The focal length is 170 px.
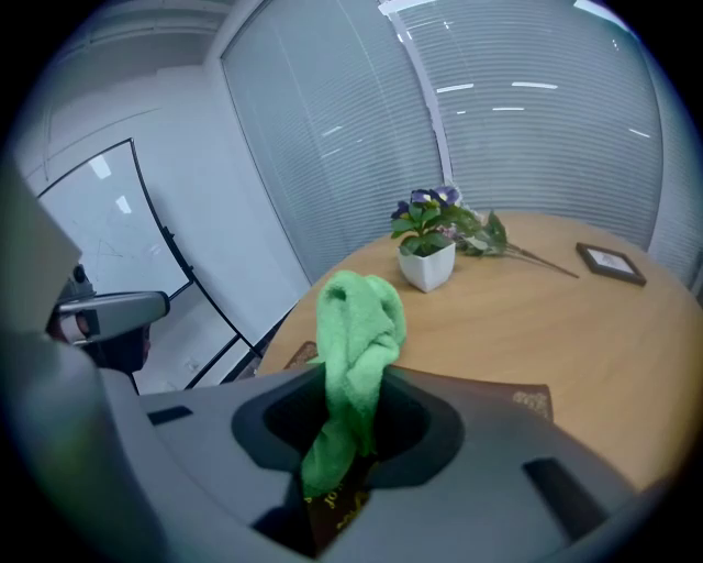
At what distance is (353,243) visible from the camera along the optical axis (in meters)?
0.925

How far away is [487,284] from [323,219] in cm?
87.7

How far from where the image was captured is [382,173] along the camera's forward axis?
2.057 ft

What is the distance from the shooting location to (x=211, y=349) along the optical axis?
0.972 meters

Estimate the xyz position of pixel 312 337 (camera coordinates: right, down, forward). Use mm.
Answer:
(-59, 83, 240)

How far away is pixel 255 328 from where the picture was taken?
4.174 feet

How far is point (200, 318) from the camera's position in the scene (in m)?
0.915

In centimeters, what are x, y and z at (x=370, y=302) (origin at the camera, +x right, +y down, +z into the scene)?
(1.1, 1.2, 9.6)

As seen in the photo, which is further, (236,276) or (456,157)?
(236,276)

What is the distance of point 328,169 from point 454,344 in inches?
34.24

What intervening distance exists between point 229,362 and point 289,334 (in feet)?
4.391

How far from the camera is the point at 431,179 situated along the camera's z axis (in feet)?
1.817

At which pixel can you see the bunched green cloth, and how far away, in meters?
[355,329], 0.090 meters

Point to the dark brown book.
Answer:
(498,390)

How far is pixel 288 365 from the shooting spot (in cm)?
15.1

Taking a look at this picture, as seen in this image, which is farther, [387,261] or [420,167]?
[420,167]

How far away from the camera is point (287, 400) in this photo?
6.0cm

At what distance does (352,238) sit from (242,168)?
99.5 cm

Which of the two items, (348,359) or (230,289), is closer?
(348,359)
